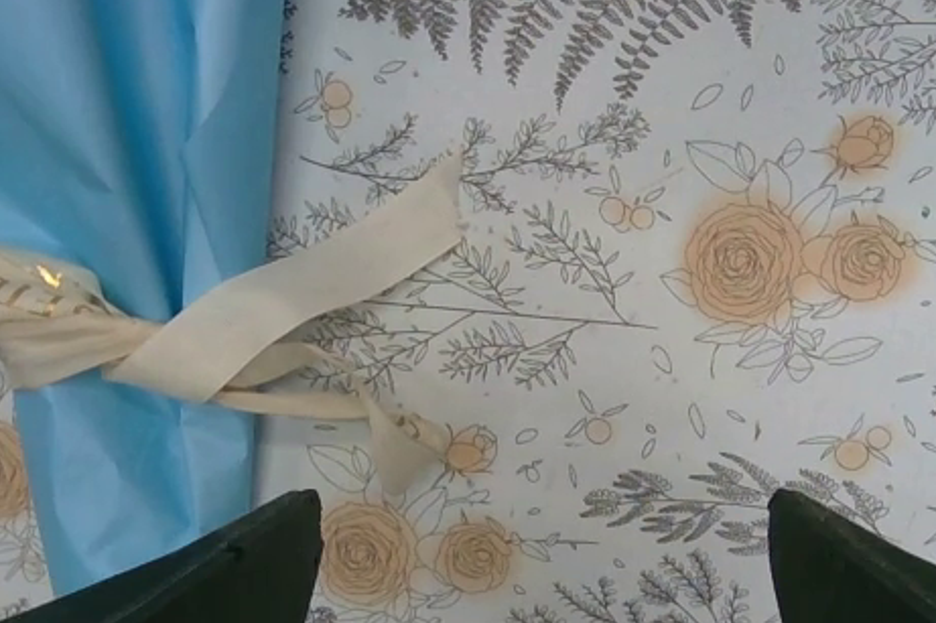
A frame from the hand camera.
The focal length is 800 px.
Right now, the blue paper located at <90, 59> is 0.177 m from the gripper tips.
To be level with the beige ribbon located at <45, 313>, the gripper must still advance 0.099 m.
The horizontal offset in the image from the tool tip to the beige ribbon located at <45, 313> is 0.156 m to the left.
